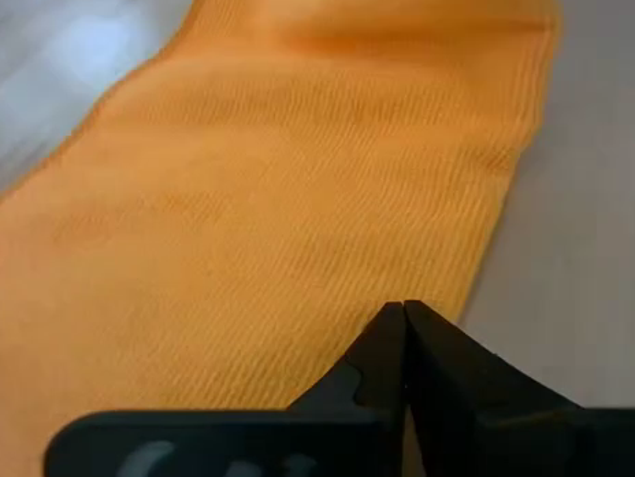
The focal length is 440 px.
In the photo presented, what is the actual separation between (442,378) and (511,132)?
0.299 ft

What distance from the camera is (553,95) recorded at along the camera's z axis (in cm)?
14.4

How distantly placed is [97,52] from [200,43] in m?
0.057

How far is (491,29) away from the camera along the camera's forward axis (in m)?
0.148

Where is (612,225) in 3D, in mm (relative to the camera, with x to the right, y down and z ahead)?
(81, -4, 114)

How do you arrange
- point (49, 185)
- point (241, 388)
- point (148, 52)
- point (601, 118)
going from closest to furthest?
point (241, 388) → point (601, 118) → point (49, 185) → point (148, 52)

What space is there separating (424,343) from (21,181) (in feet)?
0.511

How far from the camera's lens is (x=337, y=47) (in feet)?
0.542

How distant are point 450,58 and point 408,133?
35 mm

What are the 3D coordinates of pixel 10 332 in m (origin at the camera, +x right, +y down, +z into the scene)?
(-0.084, 0.026, 0.129)

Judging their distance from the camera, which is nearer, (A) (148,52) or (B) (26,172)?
(B) (26,172)

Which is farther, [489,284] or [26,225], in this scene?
[26,225]

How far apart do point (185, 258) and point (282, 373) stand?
0.152 feet

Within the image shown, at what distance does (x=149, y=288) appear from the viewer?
0.418 feet

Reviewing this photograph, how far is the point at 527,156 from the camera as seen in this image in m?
0.131

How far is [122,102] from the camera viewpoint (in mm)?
175

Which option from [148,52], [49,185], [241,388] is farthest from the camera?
[148,52]

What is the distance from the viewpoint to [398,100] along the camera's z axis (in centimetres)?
14.5

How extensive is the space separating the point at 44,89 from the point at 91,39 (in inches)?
1.44

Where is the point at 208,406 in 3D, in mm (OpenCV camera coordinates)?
(-25, 39, 106)

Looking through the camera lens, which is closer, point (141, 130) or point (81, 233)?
point (81, 233)

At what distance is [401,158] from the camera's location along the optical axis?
0.439 ft

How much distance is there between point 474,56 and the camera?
0.147 meters
